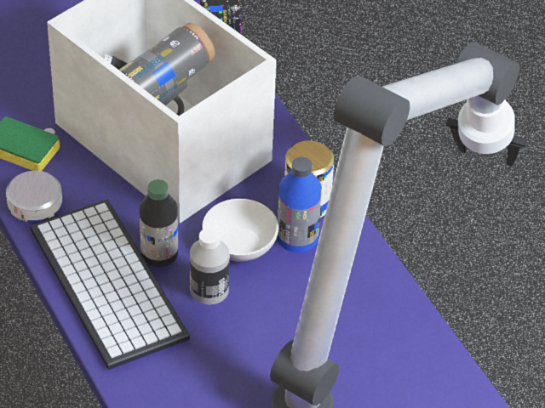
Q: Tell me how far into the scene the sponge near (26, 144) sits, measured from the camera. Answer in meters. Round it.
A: 2.9
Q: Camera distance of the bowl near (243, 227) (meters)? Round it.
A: 2.8
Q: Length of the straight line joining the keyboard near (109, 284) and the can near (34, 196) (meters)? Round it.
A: 0.2
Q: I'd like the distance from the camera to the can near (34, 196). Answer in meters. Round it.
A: 2.8
